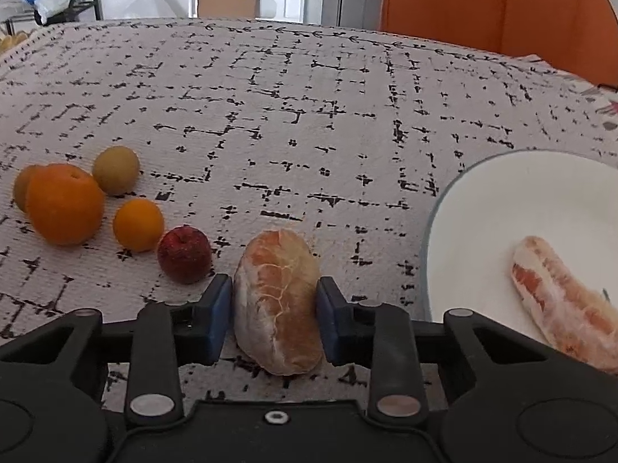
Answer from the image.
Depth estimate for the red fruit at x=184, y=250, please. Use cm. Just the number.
17.3

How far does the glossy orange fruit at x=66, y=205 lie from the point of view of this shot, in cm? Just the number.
17.8

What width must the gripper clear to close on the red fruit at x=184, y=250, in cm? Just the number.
2.4

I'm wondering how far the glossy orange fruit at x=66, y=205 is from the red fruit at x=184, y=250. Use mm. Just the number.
62

